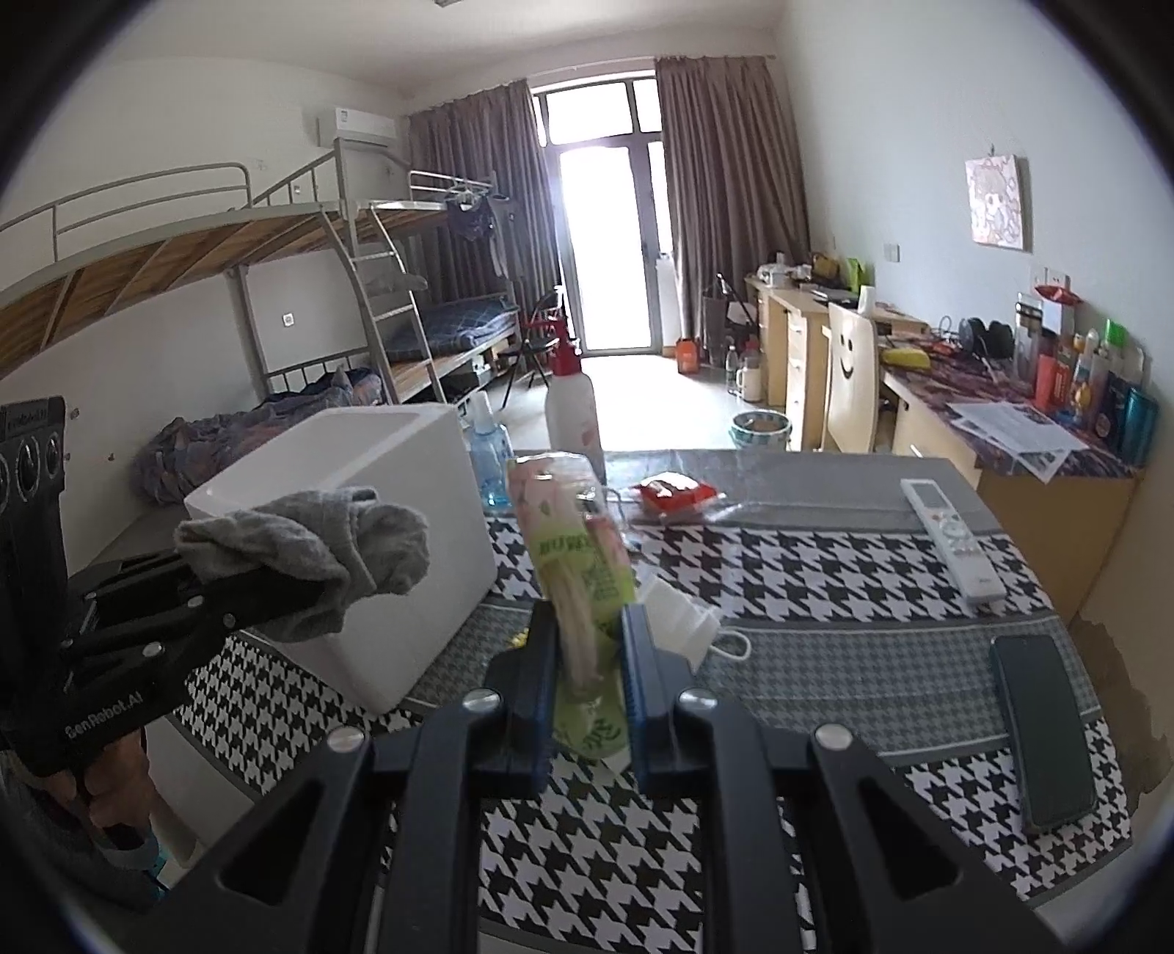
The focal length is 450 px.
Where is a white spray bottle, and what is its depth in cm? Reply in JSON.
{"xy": [572, 412], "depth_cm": 39.2}
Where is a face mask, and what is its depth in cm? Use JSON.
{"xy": [689, 623], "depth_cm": 27.0}
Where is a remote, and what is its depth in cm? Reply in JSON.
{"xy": [954, 539], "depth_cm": 31.2}
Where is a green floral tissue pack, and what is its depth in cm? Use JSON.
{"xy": [580, 579], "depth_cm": 11.2}
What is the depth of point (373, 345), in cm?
175.8
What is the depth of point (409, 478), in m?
0.274
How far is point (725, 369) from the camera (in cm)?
313.2
